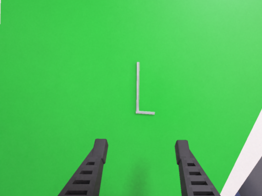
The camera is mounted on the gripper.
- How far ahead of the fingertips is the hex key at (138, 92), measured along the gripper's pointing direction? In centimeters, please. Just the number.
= 8.2
